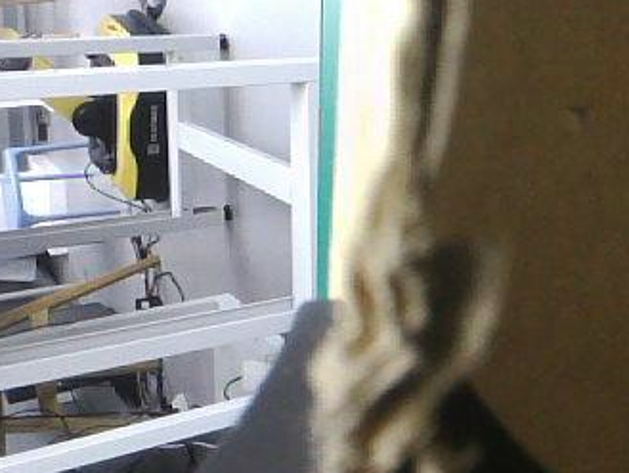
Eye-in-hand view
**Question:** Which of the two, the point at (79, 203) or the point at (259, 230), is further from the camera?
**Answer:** point at (79, 203)

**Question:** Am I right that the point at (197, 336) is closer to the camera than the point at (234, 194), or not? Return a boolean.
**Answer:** True

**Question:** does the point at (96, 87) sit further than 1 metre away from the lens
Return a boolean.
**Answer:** True

